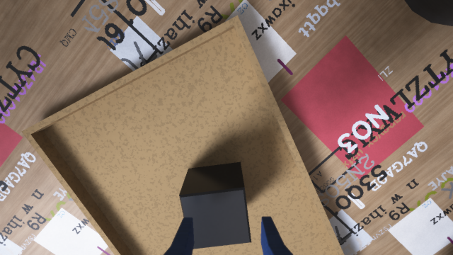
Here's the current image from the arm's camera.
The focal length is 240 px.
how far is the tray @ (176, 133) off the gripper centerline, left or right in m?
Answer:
0.032 m to the left
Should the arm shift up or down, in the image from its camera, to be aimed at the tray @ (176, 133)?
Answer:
up
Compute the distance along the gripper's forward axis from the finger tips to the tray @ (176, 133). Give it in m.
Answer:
0.052 m
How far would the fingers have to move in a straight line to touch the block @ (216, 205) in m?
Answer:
0.018 m
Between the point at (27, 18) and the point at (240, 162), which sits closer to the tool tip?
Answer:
the point at (240, 162)
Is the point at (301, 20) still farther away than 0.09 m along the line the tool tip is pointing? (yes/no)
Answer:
no
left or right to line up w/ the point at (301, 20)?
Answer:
right
